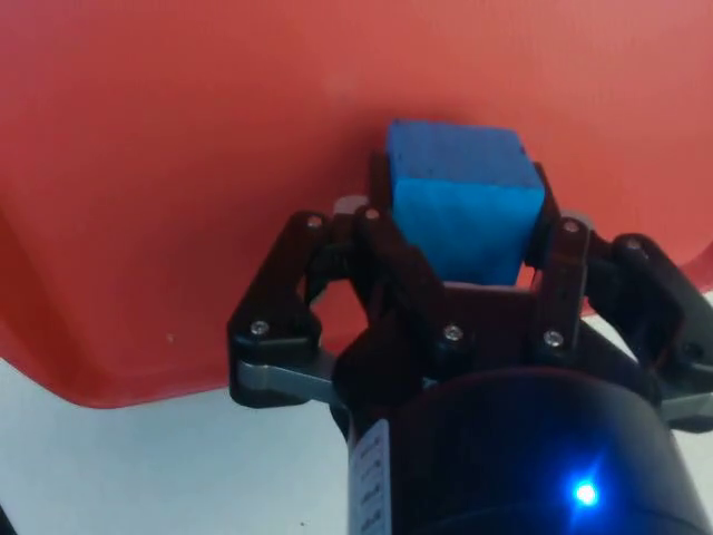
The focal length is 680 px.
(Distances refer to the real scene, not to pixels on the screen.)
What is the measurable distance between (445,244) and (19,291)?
0.203m

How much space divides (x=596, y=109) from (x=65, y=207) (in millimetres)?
230

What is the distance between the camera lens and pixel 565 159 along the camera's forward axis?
0.296 meters

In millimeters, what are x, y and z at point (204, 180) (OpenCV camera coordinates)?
(-66, -43, 292)

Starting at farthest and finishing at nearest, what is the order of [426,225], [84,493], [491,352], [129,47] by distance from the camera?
[84,493], [129,47], [426,225], [491,352]

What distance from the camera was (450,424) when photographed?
114 millimetres

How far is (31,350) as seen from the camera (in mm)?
316

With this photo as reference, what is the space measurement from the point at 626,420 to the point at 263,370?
0.249 feet

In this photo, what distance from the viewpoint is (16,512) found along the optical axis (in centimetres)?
40.1

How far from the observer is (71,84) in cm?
26.7

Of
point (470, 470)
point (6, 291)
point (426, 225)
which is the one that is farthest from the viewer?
point (6, 291)

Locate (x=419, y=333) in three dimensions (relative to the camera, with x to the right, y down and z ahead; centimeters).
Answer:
(1.3, 1.1, 14.2)

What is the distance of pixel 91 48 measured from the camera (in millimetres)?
260

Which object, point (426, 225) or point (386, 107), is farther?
point (386, 107)

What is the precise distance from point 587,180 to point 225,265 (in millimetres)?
168

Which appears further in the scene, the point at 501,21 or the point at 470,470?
the point at 501,21

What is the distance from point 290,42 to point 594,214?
156 millimetres

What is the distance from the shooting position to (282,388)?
0.155 metres

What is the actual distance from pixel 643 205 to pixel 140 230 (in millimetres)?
227

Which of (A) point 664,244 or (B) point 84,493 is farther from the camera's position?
(B) point 84,493

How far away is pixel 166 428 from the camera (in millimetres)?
372

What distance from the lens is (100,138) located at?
0.279 meters

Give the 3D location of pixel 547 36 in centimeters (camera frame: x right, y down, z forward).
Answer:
(7.4, -9.5, 26.7)
